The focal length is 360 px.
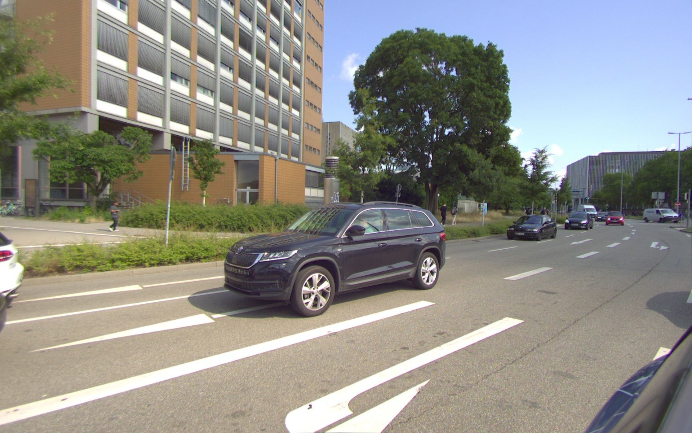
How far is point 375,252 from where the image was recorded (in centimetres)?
599

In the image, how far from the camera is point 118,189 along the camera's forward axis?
29.4m

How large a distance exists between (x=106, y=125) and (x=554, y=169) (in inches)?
1484

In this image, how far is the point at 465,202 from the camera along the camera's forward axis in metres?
48.7

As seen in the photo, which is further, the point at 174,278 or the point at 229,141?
the point at 229,141

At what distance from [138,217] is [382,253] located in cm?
1839

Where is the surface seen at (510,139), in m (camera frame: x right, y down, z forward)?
(16.04, -6.62, 34.01)

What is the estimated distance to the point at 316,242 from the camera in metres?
5.20

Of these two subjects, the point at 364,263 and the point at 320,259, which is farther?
the point at 364,263

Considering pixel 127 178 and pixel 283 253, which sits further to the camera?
pixel 127 178

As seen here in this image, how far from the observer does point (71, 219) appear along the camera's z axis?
2234 cm

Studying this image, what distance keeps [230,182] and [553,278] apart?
921 inches

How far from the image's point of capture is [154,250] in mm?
9197

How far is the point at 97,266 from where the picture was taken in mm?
8397

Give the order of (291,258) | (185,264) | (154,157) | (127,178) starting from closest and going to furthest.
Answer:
(291,258) < (185,264) < (127,178) < (154,157)

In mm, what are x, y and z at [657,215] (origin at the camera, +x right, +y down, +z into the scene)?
(44891, 498, 50715)

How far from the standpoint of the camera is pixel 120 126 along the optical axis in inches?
989

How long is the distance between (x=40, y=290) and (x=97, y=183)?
22.1 metres

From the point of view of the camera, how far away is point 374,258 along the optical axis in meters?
6.02

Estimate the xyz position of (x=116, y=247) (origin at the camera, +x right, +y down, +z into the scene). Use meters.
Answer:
(-5.45, 0.83, 8.70)

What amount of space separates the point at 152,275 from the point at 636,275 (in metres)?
11.3

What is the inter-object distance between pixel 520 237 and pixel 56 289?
21.5 metres

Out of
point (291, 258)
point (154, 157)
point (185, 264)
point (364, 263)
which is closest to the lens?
point (291, 258)
